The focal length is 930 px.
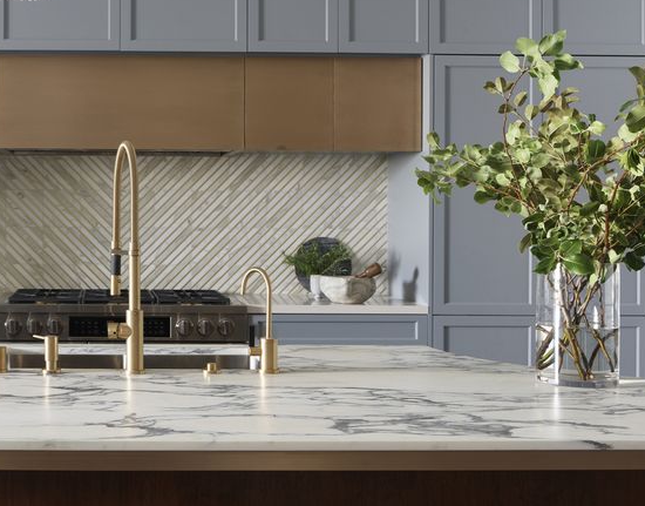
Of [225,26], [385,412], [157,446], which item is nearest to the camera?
[157,446]

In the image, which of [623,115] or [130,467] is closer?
[130,467]

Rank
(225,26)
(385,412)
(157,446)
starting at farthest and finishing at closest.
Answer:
(225,26)
(385,412)
(157,446)

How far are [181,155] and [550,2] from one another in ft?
6.05

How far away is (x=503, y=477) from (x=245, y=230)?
3077mm

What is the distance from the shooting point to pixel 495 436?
1.40 m

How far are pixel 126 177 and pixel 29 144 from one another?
56 cm

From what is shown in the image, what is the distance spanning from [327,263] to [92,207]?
3.99ft

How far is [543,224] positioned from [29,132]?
9.12 feet

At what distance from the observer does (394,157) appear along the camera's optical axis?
4.53 m

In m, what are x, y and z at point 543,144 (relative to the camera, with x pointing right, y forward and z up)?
(0.43, 1.86, 0.21)

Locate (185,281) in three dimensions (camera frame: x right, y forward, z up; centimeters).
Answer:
(-68, 458, -14)

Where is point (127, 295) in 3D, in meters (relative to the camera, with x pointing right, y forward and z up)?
(-0.87, 4.09, -0.19)

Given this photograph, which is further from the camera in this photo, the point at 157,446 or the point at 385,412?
the point at 385,412

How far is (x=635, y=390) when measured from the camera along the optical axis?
1878mm

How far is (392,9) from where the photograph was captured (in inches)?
161

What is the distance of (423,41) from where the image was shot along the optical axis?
4.10 m

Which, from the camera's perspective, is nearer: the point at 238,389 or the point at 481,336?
the point at 238,389

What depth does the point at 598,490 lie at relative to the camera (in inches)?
66.2

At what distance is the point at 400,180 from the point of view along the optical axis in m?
4.46

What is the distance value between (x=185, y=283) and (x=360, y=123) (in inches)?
46.8

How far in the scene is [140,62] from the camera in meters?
4.06

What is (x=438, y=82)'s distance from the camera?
410 cm
